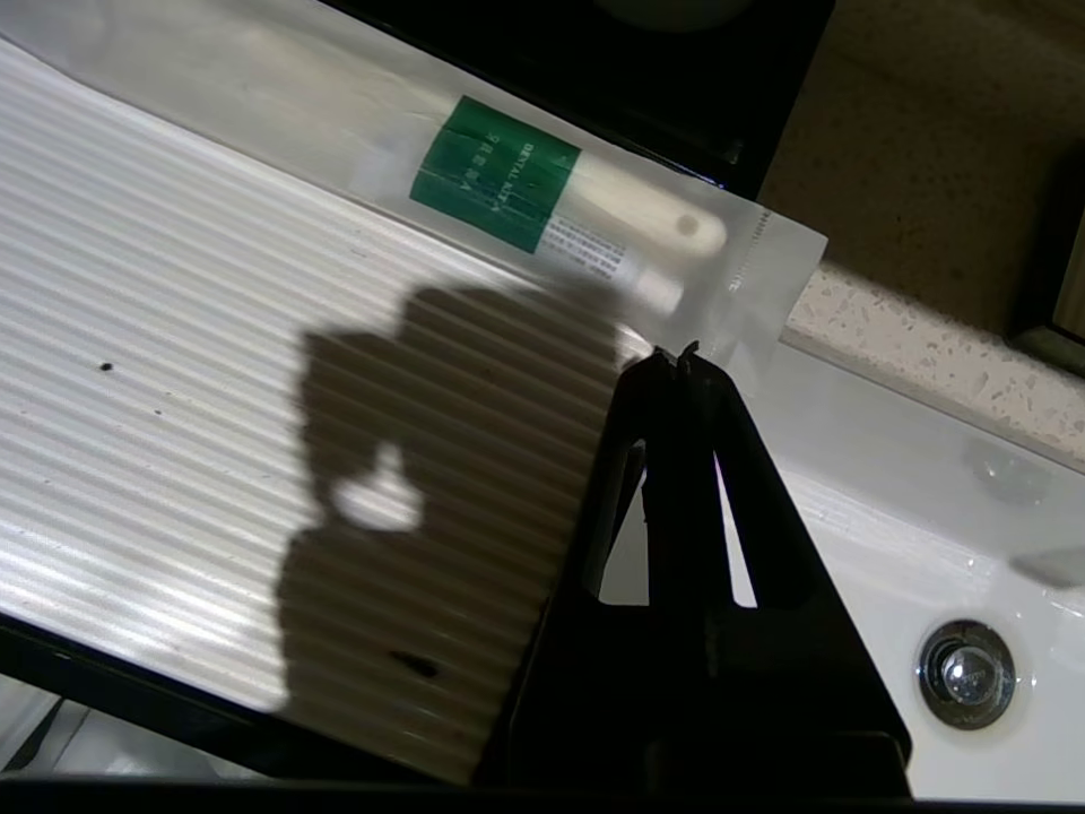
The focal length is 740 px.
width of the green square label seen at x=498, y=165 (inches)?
Roughly 1.2 inches.
